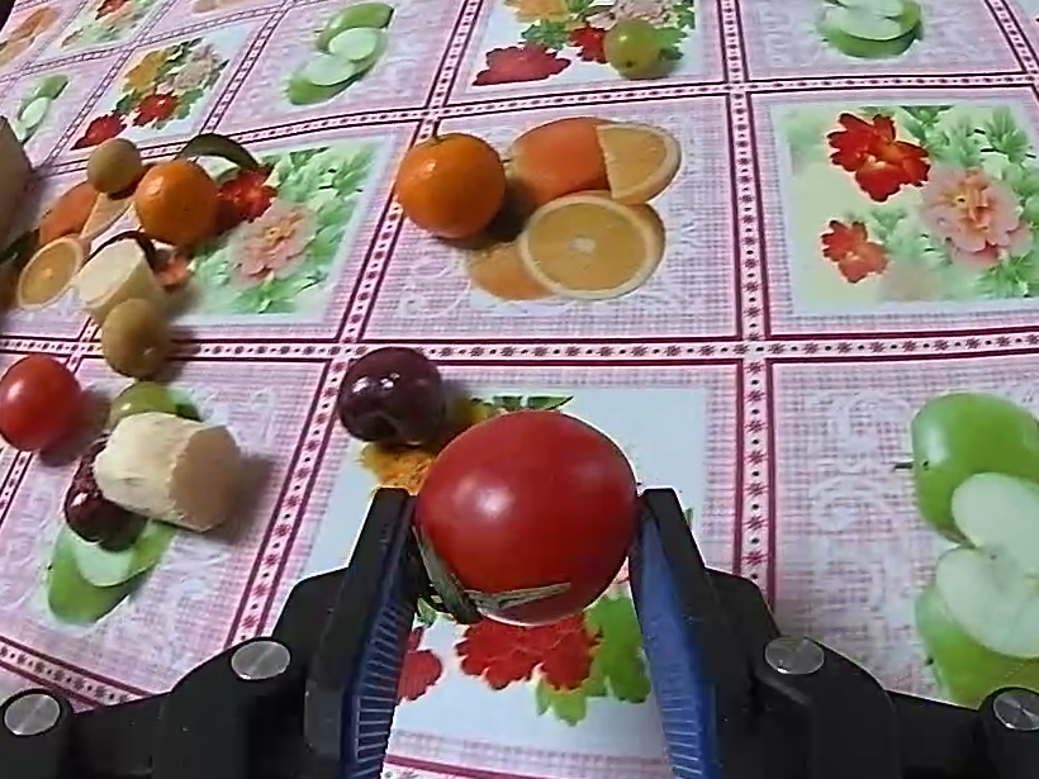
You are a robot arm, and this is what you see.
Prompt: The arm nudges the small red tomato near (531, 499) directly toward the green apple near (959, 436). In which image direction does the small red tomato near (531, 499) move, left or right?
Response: right

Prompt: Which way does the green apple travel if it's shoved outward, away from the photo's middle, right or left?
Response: right

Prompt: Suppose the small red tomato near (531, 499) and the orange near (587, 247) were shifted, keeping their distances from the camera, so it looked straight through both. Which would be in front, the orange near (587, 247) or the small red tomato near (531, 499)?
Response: the small red tomato

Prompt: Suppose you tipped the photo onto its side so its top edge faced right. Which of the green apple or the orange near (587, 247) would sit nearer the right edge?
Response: the orange

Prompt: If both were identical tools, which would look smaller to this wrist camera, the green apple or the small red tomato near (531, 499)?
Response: the green apple

